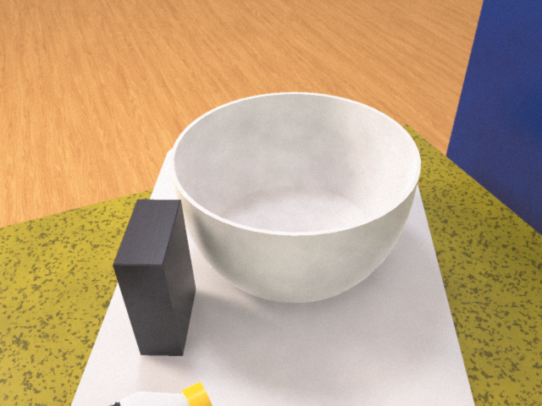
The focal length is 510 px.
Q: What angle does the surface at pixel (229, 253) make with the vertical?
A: 5 degrees
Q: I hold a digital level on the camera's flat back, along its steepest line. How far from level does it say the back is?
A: 50 degrees
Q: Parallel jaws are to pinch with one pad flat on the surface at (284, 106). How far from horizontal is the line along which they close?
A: 1 degree
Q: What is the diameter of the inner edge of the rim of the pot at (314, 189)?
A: 20.6 cm
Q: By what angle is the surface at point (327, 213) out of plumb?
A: 90 degrees
